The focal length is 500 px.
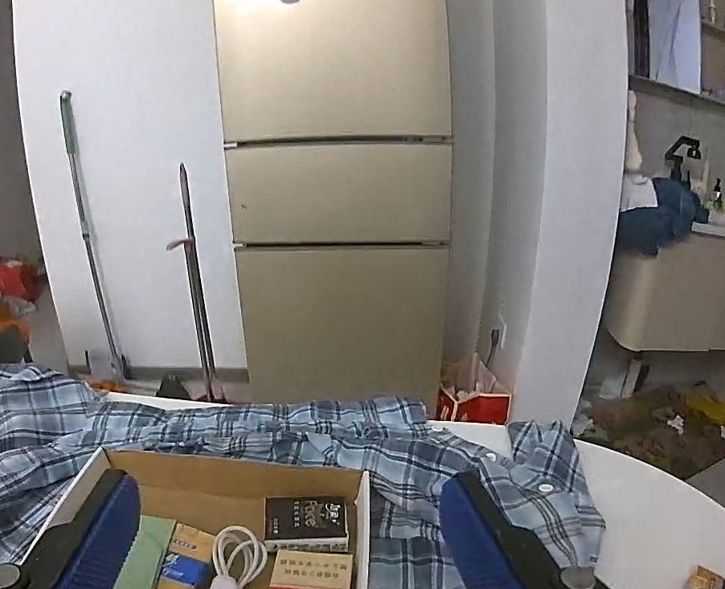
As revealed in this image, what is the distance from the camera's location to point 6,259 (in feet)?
9.091

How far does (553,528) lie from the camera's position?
32.9 centimetres

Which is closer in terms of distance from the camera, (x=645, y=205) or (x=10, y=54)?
(x=645, y=205)

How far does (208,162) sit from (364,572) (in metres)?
1.531

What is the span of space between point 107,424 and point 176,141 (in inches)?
51.85

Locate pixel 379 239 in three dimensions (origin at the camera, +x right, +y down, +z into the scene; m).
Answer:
(0.042, -0.130, 1.172)

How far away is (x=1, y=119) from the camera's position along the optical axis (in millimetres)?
2657

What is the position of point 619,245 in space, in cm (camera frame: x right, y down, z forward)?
(76.0, -15.9, 131.4)

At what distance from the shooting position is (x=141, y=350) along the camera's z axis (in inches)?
73.12

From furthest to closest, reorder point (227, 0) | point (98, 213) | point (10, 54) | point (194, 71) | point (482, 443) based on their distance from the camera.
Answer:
point (10, 54), point (98, 213), point (194, 71), point (227, 0), point (482, 443)

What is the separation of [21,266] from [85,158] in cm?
156.7

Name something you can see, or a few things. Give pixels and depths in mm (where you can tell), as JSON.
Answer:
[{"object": "open cardboard box", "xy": [235, 481], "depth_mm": 391}, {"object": "white table", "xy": [657, 517], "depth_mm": 376}, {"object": "white cable", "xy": [227, 582]}]

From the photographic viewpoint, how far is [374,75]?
1028 mm

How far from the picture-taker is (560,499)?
356 mm

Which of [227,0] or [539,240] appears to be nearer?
[227,0]

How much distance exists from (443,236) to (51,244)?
4.876 feet

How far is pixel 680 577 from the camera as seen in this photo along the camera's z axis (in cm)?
30.8

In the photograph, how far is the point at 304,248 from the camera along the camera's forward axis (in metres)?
1.178
